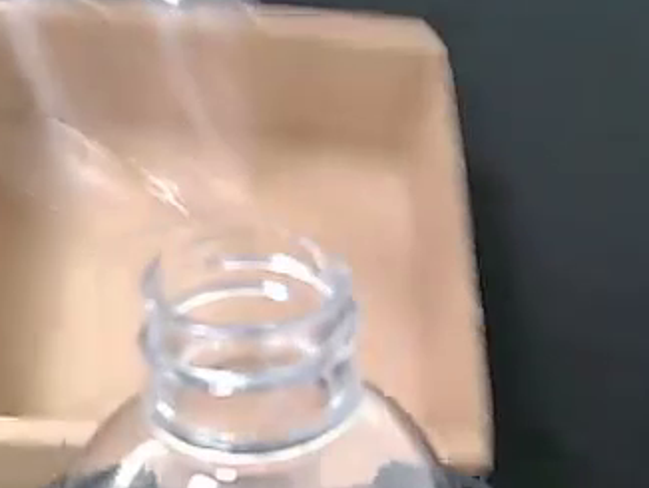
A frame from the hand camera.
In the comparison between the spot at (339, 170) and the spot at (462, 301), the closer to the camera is the spot at (462, 301).
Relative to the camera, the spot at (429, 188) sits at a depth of 29.7 centimeters.
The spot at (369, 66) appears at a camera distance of 32.9 centimeters.
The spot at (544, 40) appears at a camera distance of 37.1 centimeters.
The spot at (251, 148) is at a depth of 32.6 centimeters.
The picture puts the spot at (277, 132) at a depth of 33.0 centimeters.
